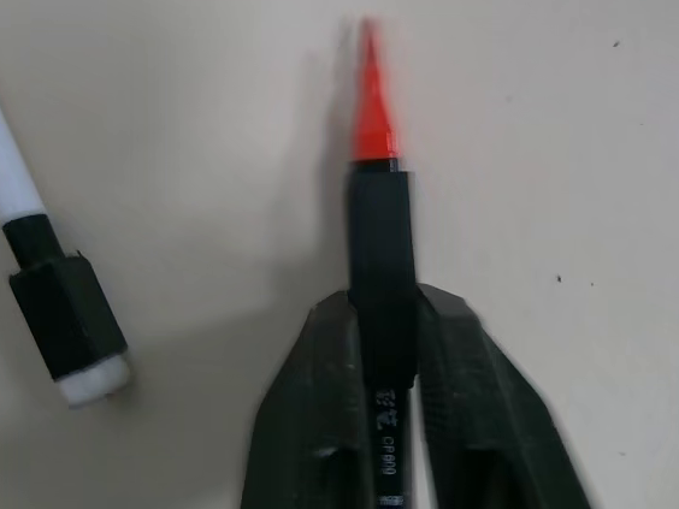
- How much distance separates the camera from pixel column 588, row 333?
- 4.0 in
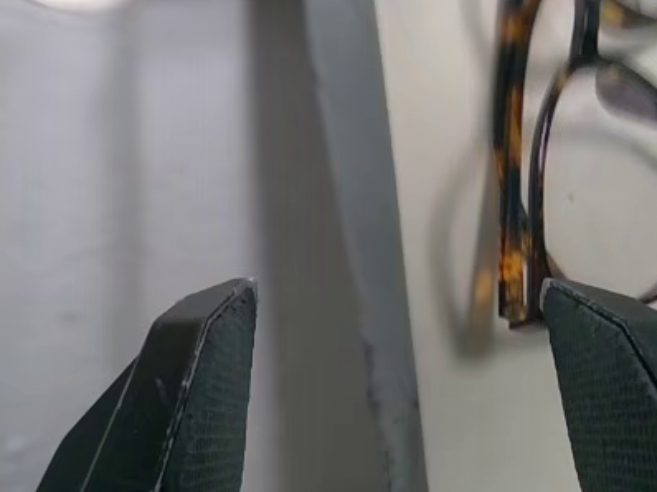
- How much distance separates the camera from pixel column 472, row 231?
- 5.8 in
